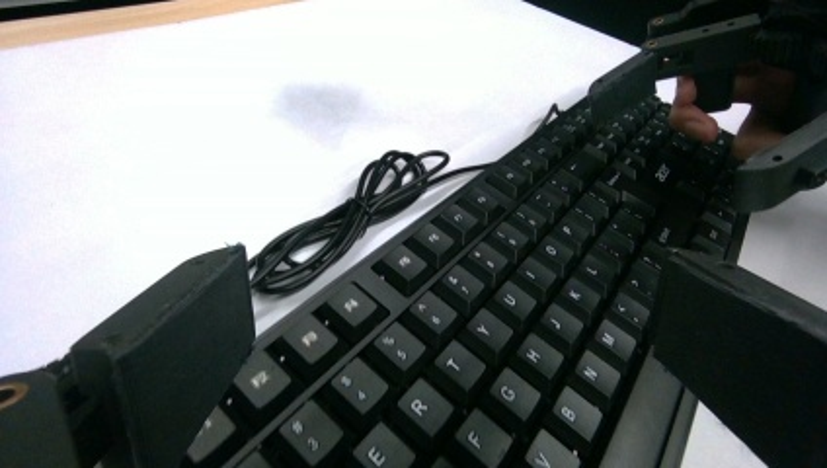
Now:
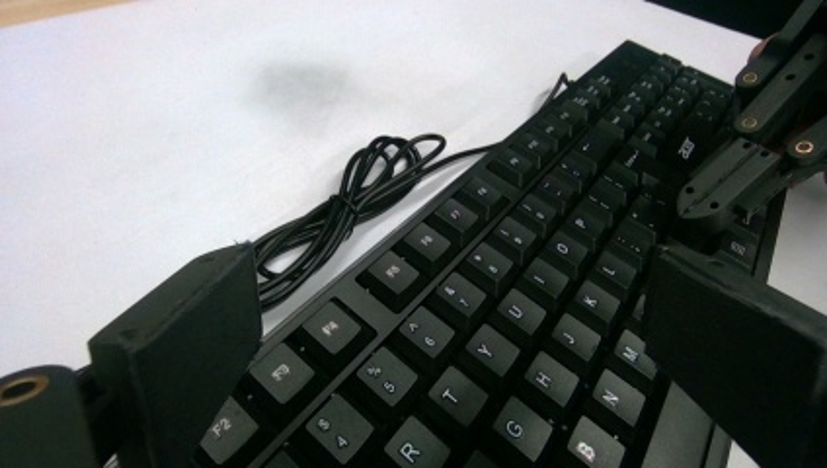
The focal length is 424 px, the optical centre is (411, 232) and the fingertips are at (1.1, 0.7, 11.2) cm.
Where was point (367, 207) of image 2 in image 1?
[379, 211]
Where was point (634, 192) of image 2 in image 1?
[615, 207]
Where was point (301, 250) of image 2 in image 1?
[321, 244]
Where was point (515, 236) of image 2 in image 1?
[510, 238]
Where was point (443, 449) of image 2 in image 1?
[448, 406]
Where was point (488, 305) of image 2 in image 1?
[486, 293]
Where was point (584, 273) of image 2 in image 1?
[570, 272]
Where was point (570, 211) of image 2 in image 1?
[558, 220]
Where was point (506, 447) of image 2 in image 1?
[500, 407]
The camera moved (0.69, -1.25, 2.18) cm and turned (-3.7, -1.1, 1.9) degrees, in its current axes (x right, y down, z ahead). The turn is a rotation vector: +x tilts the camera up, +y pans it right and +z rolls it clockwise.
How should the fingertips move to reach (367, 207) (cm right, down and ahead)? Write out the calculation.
In image 1: (379, 211)
Lens distortion: small
With the camera's turn undone = (379, 211) rotated by (3.7, 1.1, -1.9) degrees = (386, 184)
Parallax in y = 184 - 207 = -23 px
Pixels from centre = 184 - 232 = -48 px
Depth = (focal length · move down - pixels from centre · move ahead) / parallax = (424 · (-1.25) - (-48) · 2.18) / (-23) = (-530 - (-104.64)) / (-23) = -425.36 / (-23) = 18.5 cm
Right of the camera = (x - centre x) · depth / focal length = (367 - 411) · 18.5 / 424 = -1.9 cm
Down from the camera = (y - centre y) · depth / focal length = (207 - 232) · 18.5 / 424 = -1.1 cm
From the fingertips = (right, down, depth) - fingertips = (-1.9, -1.1, 18.5) - (1.1, 0.7, 11.2) = (-3.0, -1.8, 7.3) cm
Would the fingertips close on that exact spot? no
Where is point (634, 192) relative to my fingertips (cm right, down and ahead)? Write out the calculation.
In image 1: (615, 207)
Lens distortion: small
With the camera's turn undone = (615, 207) rotated by (3.7, 1.1, -1.9) degrees = (625, 172)
Parallax in y = 172 - 192 = -20 px
Pixels from centre = 172 - 232 = -60 px
Depth = (focal length · move down - pixels from centre · move ahead) / parallax = (424 · (-1.25) - (-60) · 2.18) / (-20) = (-530 - (-130.8)) / (-20) = -399.2 / (-20) = 20.0 cm
Right of the camera = (x - centre x) · depth / focal length = (634 - 411) · 20.0 / 424 = 10.5 cm
Down from the camera = (y - centre y) · depth / focal length = (192 - 232) · 20.0 / 424 = -1.9 cm
From the fingertips = (right, down, depth) - fingertips = (10.5, -1.9, 20.0) - (1.1, 0.7, 11.2) = (9.4, -2.6, 8.8) cm
Would the fingertips close on that exact spot? no
